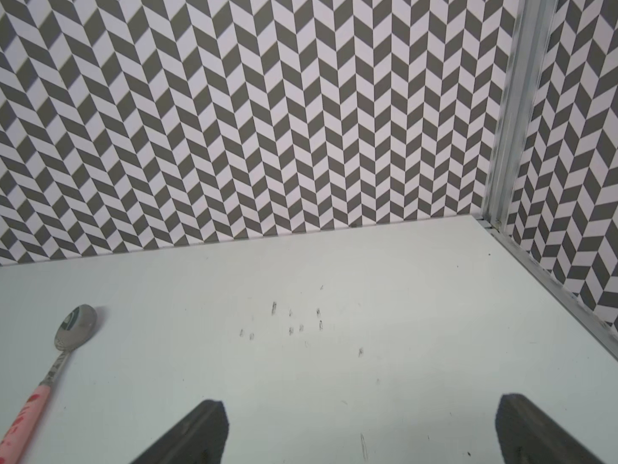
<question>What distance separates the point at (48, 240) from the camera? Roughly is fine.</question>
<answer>50 cm</answer>
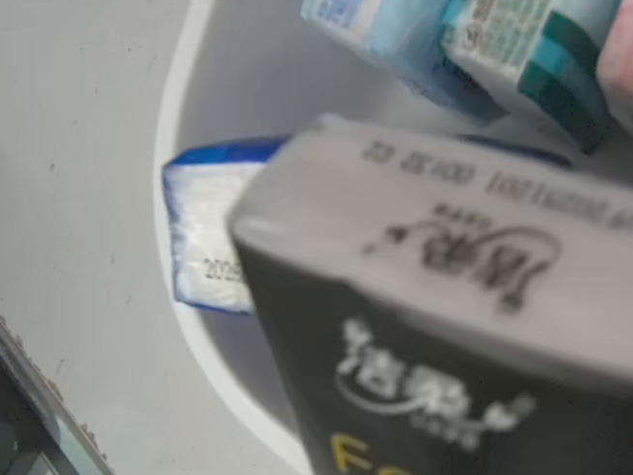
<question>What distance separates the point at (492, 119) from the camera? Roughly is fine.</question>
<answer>13 cm</answer>
